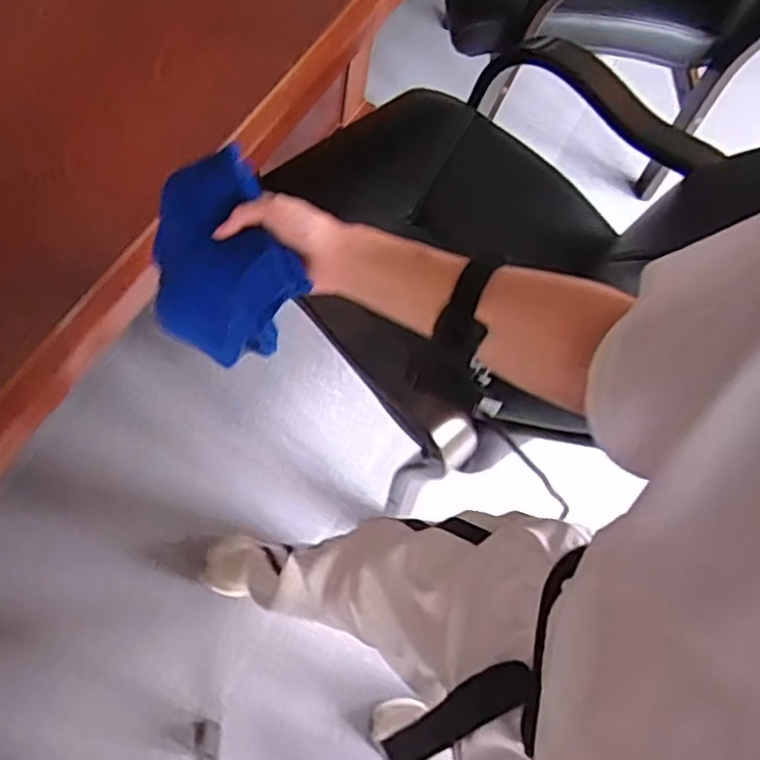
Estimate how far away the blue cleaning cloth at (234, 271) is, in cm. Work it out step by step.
Endpoints: (230, 144), (229, 368)
Actual span: about 20.2 cm
Span in the image = sqrt((230 - 229)^2 + (368 - 144)^2) = 224 px
Focal length: about 670 px
Distance from the camera = focal length * actual span / span in the image = 670 * 20.2 / 224 = 60.4 cm
